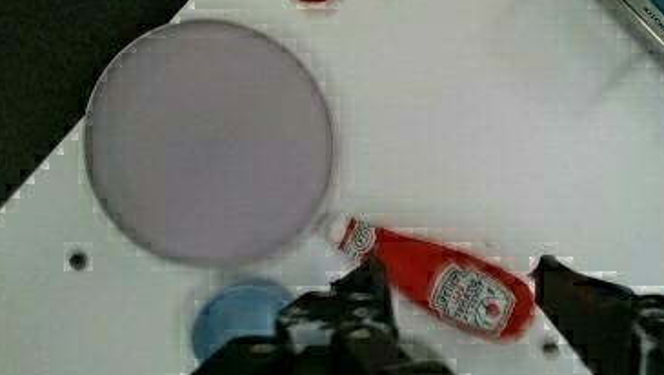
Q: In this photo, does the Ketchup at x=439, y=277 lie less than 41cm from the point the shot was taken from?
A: No.
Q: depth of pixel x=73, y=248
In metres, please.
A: 0.587m.
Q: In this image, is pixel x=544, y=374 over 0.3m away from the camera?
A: Yes.
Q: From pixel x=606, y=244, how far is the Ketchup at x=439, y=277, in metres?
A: 0.192m.
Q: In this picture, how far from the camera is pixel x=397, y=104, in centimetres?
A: 58.4cm.
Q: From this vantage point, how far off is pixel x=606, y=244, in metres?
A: 0.581m.
